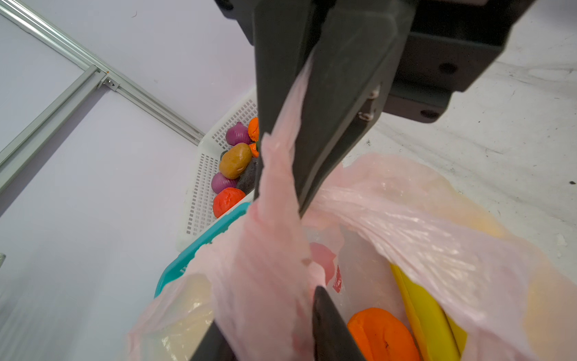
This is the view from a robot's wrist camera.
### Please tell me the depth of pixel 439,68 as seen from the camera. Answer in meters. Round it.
0.09 meters.

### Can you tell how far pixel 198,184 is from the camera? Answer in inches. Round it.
23 inches.

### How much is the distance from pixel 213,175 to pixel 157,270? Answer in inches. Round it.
10 inches.

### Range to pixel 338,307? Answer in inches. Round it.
11 inches.

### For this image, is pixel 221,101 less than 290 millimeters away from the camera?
Nope.

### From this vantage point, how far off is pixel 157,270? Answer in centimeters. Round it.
46 centimeters.

